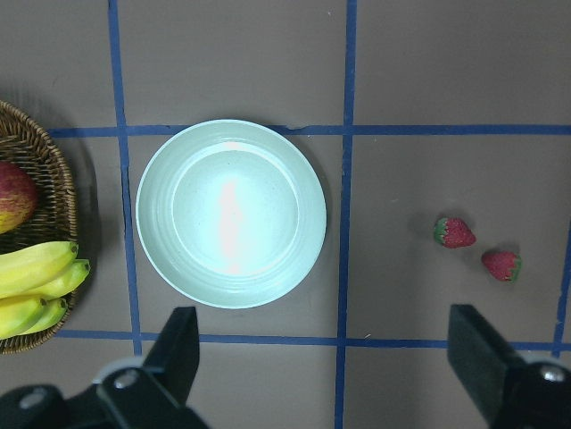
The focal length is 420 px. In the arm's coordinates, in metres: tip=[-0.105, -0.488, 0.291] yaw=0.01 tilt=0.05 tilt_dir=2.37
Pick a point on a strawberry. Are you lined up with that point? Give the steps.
Strawberry: pixel (452, 232)
Where the gripper would land: (319, 205)
Gap right in the picture ≈ 0.132 m
Gap up in the picture ≈ -0.027 m
Picture right, in the arm's axes = (cos(yaw), sin(yaw)) = (cos(0.01), sin(0.01)) = (1.000, 0.010)
Picture up, in the arm's axes = (-sin(yaw), cos(yaw)) = (-0.010, 1.000)
Move = gap right · picture right + gap up · picture up = 0.132 · (1.000, 0.010) + (-0.027) · (-0.010, 1.000) = (0.132, -0.026) m
Target = tip + move = (-0.105, -0.488) + (0.132, -0.026) = (0.027, -0.514) m
Distance to move = √(0.132² + (-0.026)²) = 0.135 m
Lined up (within 0.02 m)? 0.135 ≥ 0.02, so no
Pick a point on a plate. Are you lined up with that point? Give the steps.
Plate: pixel (230, 205)
Where the gripper would land: (319, 205)
Gap right in the picture ≈ -0.094 m
Gap up in the picture ≈ 0.000 m
Picture right, in the arm's axes = (cos(yaw), sin(yaw)) = (cos(0.01), sin(0.01)) = (1.000, 0.010)
Picture up, in the arm's axes = (-sin(yaw), cos(yaw)) = (-0.010, 1.000)
Move = gap right · picture right + gap up · picture up = -0.094 · (1.000, 0.010) + 0.000 · (-0.010, 1.000) = (-0.094, -0.001) m
Target = tip + move = (-0.105, -0.488) + (-0.094, -0.001) = (-0.199, -0.489) m
Distance to move = √((-0.094)² + (-0.001)²) = 0.094 m
Lined up (within 0.02 m)? 0.094 ≥ 0.02, so no
